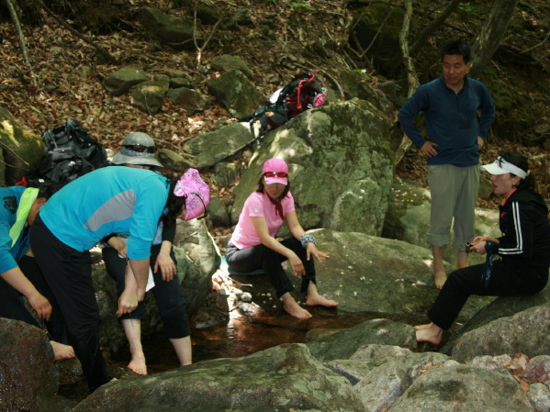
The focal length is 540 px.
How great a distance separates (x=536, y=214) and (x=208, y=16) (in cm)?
810

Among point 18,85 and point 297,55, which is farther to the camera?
point 297,55

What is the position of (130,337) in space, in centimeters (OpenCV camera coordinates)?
(-108, 99, 401)

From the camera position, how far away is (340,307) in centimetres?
547

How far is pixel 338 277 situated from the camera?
580 cm

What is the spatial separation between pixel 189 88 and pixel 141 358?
5885 mm

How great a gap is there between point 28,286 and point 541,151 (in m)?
12.1

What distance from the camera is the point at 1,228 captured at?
341cm

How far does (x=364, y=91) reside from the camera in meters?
10.8

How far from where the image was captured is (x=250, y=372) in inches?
111

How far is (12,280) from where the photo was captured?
343 centimetres

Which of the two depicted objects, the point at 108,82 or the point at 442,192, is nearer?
the point at 442,192

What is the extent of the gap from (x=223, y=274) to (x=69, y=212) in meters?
2.73

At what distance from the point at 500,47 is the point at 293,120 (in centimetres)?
837

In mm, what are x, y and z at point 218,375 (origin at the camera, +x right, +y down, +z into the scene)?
(-289, 877, 2765)

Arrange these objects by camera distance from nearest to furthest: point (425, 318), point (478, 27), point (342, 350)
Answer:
point (342, 350) → point (425, 318) → point (478, 27)

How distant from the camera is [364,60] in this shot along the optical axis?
12287 mm

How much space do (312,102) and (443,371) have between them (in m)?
5.73

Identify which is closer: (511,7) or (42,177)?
(42,177)

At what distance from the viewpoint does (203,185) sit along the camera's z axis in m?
3.69

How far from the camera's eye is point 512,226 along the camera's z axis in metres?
4.19

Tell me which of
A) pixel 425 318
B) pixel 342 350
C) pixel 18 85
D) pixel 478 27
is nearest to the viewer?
pixel 342 350

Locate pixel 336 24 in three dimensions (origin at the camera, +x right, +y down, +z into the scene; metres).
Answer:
(1.41, -4.19, 12.46)
